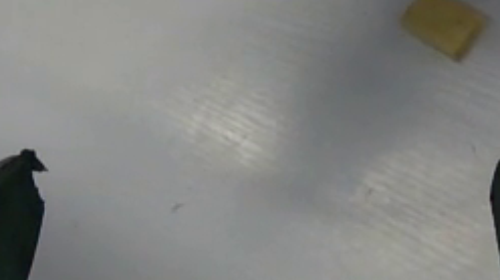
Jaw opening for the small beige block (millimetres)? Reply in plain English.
Approximately 33 mm.

